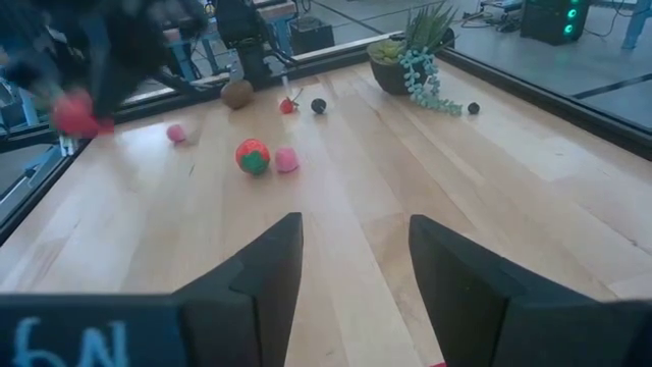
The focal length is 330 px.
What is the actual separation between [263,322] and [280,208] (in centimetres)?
29.1

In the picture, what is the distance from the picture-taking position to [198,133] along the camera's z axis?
559 mm

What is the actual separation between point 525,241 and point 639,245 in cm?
7.4

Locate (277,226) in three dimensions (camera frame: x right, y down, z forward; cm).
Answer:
(-1.4, 1.3, 9.7)

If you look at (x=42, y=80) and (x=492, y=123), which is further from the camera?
(x=492, y=123)

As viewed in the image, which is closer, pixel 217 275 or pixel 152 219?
pixel 217 275

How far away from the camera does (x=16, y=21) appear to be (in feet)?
0.770

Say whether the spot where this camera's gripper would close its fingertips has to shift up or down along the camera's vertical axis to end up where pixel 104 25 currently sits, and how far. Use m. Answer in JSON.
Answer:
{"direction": "up", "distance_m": 0.124}

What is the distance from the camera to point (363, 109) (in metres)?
0.516

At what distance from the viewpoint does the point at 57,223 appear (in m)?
0.411

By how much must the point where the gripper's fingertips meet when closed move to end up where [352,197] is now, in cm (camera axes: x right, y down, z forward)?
(1.9, -0.2, 23.9)

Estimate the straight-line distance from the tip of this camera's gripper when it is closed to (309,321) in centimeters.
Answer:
15.7

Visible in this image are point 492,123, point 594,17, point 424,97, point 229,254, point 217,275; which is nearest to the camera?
point 217,275

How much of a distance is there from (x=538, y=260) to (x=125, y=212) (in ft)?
1.419

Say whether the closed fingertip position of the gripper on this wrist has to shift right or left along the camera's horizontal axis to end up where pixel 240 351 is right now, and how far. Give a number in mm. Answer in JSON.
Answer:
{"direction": "left", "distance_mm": 24}

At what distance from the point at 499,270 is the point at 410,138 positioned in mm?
368

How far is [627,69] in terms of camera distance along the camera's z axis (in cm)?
207.1

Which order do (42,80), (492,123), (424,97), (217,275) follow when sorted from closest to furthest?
(217,275) → (42,80) → (492,123) → (424,97)

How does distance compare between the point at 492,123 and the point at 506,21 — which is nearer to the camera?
the point at 492,123

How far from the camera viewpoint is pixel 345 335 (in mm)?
226

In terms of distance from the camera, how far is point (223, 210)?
370 mm

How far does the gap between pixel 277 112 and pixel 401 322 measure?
42.3 cm

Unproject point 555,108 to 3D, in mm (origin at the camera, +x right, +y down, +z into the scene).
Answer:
(290, -92, 412)

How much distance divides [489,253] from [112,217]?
437mm

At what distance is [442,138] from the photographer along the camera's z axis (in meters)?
0.409

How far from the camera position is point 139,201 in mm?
419

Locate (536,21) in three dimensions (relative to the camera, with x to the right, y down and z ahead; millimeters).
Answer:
(1776, -1339, 2747)
